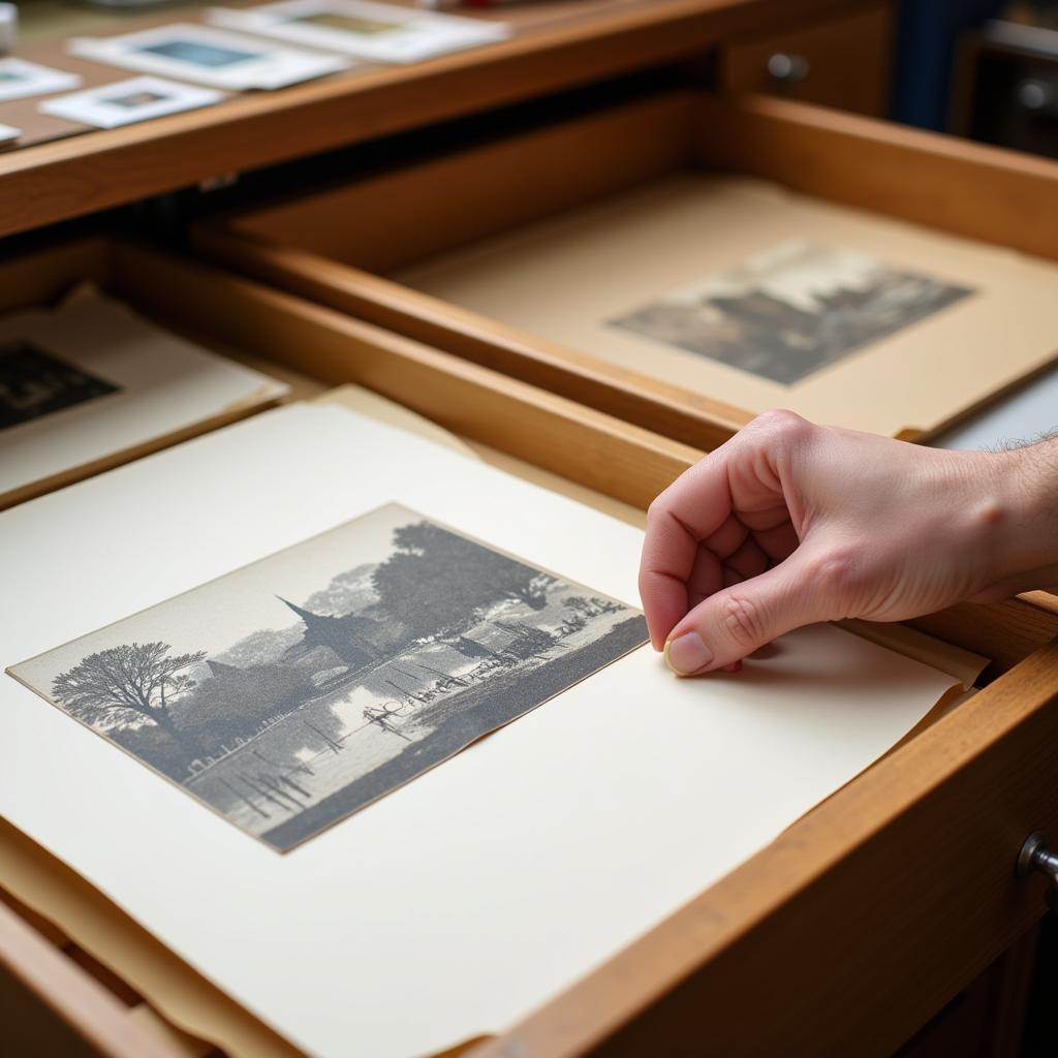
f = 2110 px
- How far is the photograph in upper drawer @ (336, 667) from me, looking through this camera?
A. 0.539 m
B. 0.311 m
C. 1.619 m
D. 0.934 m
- D.
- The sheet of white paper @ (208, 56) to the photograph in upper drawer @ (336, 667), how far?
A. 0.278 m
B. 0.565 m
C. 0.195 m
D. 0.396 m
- B.
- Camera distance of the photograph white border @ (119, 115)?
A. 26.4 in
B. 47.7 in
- B.
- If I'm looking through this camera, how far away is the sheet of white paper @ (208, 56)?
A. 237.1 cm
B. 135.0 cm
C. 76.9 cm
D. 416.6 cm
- B.
